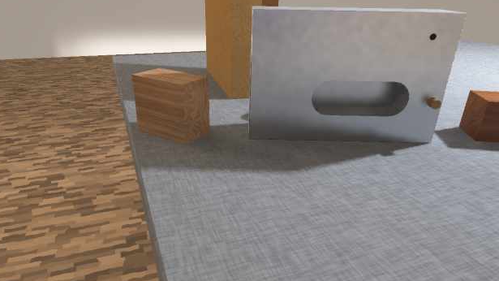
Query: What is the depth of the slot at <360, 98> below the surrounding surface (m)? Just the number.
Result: 0.03
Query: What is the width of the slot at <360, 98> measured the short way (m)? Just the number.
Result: 0.03
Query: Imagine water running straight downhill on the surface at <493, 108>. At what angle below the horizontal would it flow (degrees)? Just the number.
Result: 90
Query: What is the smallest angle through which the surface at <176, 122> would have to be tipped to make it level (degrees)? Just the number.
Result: 90
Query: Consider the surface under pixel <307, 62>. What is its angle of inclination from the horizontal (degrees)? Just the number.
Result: 90
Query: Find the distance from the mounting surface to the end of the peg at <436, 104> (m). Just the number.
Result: 0.01
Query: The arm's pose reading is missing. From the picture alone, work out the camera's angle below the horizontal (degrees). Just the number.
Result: 23
